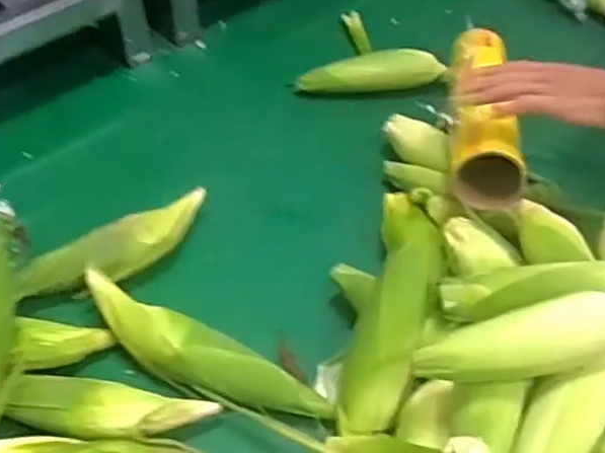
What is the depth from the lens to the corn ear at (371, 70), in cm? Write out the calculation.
Opposite edges: (296, 78), (447, 68)
True size parallel to the image plane ≈ 25.4 cm
Size in pixels = √((447 - 296)² + (78 - 68)²) = 151 px
Focal length ≈ 660 px
Depth = focal length · true size / size in pixels = 660 · 25.4 / 151 = 111.0 cm
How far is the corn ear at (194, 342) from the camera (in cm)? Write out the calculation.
Opposite edges: (91, 296), (332, 418)
True size parallel to the image plane ≈ 30.4 cm
Size in pixels = √((332 - 91)² + (418 - 296)²) = 270 px
Depth = focal length · true size / size in pixels = 660 · 30.4 / 270 = 74.3 cm
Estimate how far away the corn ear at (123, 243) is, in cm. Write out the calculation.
Opposite edges: (16, 290), (195, 217)
True size parallel to the image plane ≈ 25.0 cm
Size in pixels = √((195 - 16)² + (290 - 217)²) = 193 px
Depth = focal length · true size / size in pixels = 660 · 25.0 / 193 = 85.5 cm
